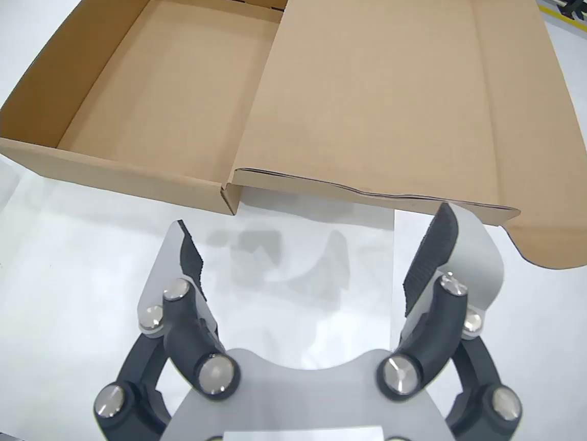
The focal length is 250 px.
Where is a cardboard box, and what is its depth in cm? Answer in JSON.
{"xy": [412, 89], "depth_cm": 22.1}
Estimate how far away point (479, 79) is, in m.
0.228
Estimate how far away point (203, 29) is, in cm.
30.4
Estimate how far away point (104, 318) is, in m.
0.196
